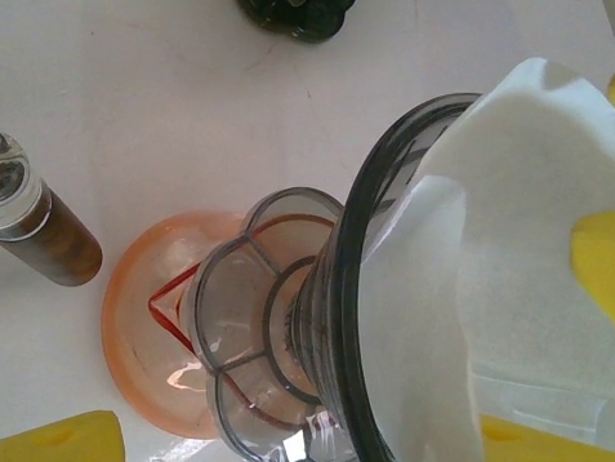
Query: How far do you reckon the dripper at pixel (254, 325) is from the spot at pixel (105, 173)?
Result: Around 4.6 inches
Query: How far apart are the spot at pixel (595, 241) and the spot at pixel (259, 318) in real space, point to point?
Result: Around 3.7 inches
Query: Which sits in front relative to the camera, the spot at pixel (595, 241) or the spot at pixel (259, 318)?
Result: The spot at pixel (595, 241)
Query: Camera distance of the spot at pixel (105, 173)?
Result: Around 8.9 inches
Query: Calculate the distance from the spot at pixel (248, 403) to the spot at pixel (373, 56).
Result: Around 10.4 inches
